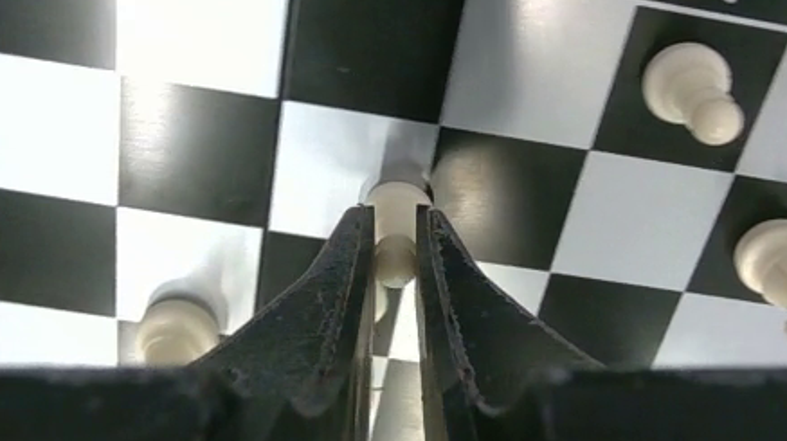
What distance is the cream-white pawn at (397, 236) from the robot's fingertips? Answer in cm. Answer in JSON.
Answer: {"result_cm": 0.4}
